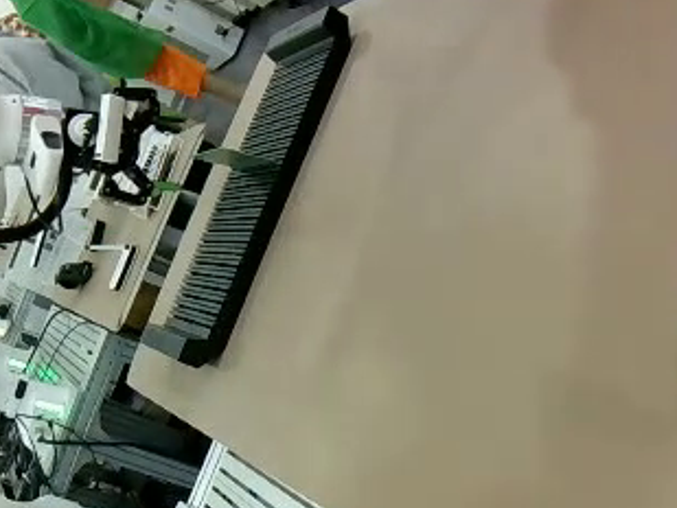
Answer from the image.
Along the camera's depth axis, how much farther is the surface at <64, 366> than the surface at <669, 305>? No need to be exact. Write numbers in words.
one hundred eighty-four centimetres
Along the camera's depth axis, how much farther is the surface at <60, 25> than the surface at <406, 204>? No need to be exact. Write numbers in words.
two hundred seventy-one centimetres
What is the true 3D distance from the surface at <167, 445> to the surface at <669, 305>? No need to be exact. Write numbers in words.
one hundred ninety-four centimetres
